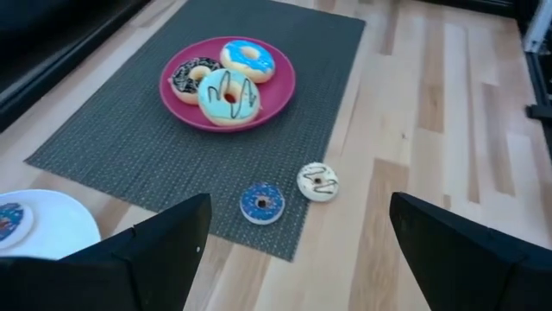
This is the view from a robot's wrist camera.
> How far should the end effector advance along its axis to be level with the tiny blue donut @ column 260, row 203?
Around 187 millimetres
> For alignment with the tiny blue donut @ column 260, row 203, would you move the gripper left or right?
Left
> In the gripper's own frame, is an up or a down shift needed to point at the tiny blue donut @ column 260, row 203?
Down
